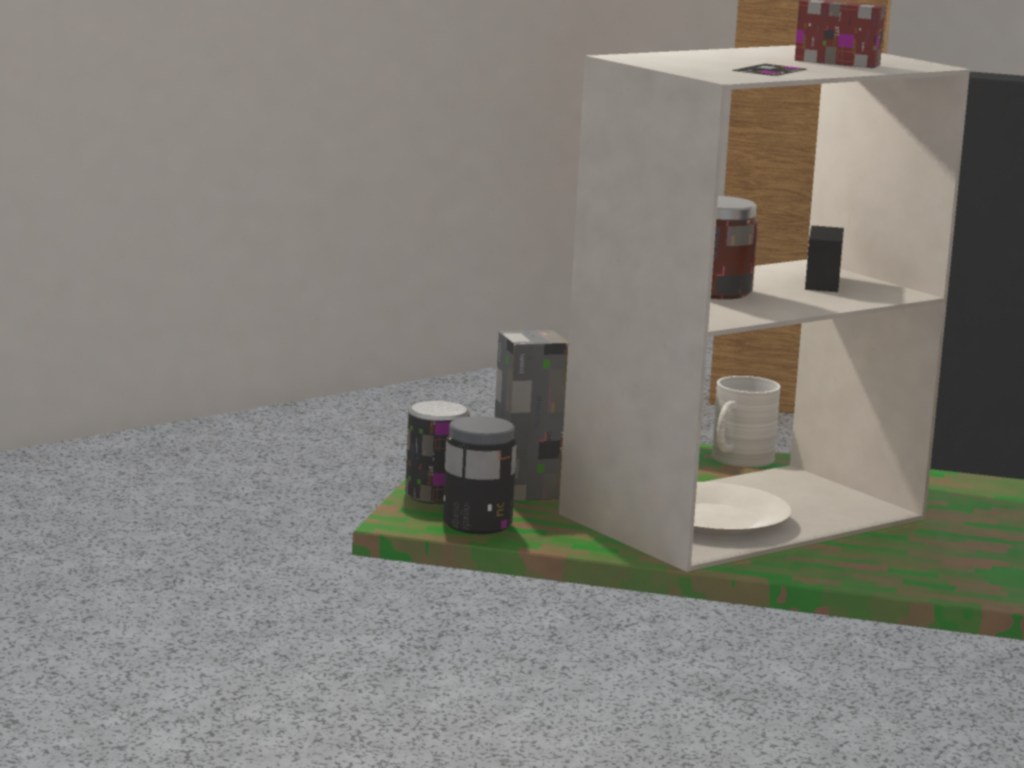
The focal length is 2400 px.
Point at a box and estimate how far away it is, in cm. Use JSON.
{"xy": [839, 33], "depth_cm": 273.8}
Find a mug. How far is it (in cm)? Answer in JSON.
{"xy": [745, 421], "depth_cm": 306.8}
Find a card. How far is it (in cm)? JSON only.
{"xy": [769, 69], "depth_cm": 267.4}
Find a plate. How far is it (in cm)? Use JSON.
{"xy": [735, 509], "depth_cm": 287.8}
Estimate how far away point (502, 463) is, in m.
2.753
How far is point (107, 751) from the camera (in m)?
3.689
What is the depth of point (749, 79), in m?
2.592
